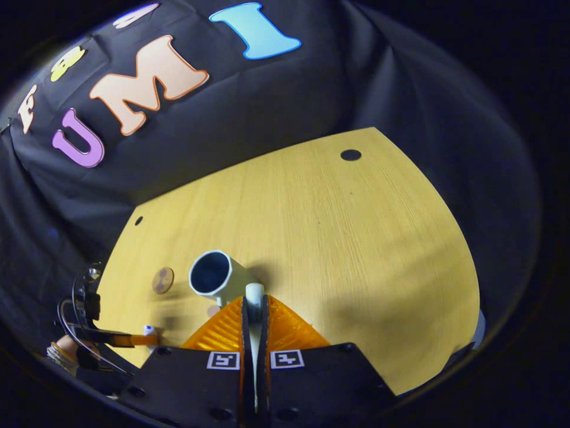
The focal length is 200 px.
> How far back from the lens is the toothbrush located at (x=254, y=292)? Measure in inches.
Roughly 5.2 inches.
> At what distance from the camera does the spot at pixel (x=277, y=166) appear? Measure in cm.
That's 50.7 centimetres.
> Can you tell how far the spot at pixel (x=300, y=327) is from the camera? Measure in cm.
It's about 9.3 centimetres away.
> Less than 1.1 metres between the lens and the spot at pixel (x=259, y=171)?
Yes.
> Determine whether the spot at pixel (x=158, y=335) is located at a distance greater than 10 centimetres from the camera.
Yes.
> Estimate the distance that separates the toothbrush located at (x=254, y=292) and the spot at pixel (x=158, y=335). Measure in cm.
Just about 34.8 centimetres.
